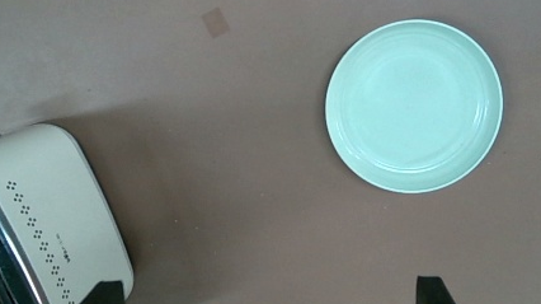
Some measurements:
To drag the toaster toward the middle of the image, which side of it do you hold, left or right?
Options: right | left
right
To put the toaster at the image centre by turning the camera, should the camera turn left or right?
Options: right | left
left
